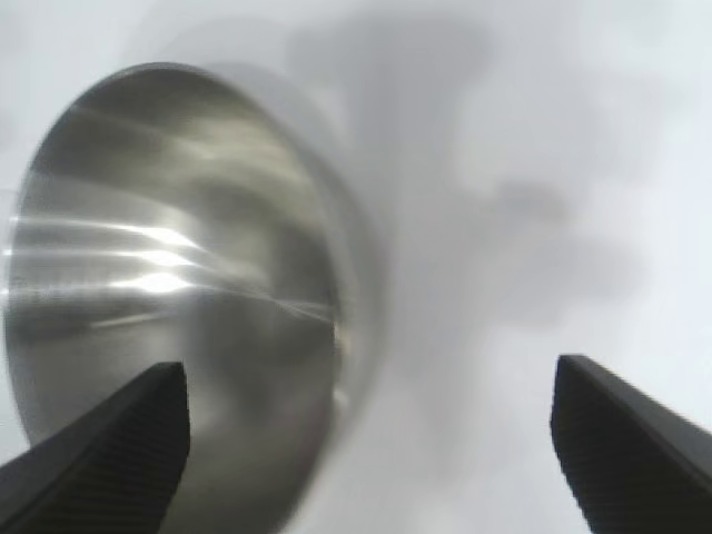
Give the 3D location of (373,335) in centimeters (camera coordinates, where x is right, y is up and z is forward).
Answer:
(0.6, -3.7, 26.4)

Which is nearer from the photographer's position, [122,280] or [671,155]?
[671,155]

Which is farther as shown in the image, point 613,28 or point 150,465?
point 613,28

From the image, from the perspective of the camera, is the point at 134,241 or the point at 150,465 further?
the point at 134,241

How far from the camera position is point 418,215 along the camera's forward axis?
0.828ft

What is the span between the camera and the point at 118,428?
0.091 m

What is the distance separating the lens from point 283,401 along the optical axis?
0.275m

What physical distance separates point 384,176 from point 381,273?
44 mm

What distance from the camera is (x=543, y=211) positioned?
0.740 feet

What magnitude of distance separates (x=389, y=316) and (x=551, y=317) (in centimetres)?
7.1

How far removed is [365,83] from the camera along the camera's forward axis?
265 millimetres

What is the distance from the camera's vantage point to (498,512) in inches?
9.31

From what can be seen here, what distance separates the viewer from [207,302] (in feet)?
0.956

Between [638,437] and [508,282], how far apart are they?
0.146 metres

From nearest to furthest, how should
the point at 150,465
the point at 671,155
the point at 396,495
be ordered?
the point at 150,465 < the point at 671,155 < the point at 396,495

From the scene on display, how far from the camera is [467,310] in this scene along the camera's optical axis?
0.242m

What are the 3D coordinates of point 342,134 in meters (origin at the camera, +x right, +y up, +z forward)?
(-0.008, 0.057, 0.269)

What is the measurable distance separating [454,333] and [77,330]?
7.16 inches

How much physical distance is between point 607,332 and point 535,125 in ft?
0.277

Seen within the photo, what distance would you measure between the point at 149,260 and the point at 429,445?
164 mm

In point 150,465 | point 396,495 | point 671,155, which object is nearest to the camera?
point 150,465

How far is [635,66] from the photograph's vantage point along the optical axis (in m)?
0.208

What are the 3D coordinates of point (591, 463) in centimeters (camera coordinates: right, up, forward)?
(4.2, -3.8, 10.5)
